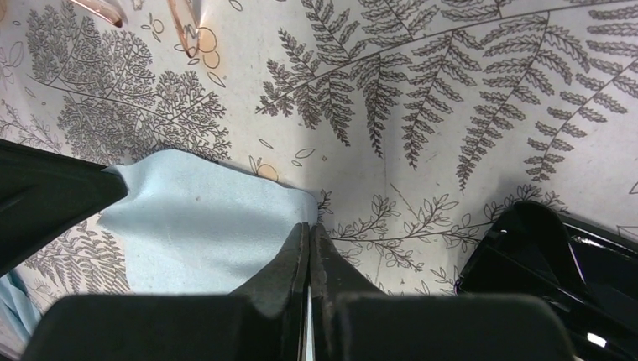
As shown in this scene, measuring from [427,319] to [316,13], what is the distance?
0.115 meters

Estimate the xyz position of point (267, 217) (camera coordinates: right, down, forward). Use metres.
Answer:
(-0.023, 0.017, 0.163)

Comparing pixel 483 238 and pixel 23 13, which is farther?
pixel 23 13

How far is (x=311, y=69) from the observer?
132 mm

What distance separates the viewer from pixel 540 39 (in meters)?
0.101

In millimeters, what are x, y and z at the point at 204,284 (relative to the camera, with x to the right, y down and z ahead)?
(-64, 58, 201)

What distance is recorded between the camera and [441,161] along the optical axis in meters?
0.125

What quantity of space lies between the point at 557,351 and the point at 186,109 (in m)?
0.161

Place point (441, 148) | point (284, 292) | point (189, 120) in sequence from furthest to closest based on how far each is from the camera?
1. point (189, 120)
2. point (441, 148)
3. point (284, 292)

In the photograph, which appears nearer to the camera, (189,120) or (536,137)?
(536,137)

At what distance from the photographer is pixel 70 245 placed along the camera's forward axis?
0.830ft

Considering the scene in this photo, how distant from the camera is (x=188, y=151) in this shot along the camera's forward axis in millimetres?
171

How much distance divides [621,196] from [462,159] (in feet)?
0.149

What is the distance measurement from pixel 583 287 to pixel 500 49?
0.237ft

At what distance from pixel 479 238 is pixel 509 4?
0.075m

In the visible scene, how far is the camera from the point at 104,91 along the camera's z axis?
0.179 m

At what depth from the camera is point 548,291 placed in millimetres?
106

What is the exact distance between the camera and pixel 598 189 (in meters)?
0.109

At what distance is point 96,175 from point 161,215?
3.7 centimetres

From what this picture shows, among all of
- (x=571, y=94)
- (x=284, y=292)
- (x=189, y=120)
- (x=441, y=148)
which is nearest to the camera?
(x=284, y=292)

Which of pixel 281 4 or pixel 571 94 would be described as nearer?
pixel 571 94

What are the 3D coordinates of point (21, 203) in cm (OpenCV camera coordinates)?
(-11.9, 0.9, 14.1)

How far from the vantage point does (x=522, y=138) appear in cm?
11.2
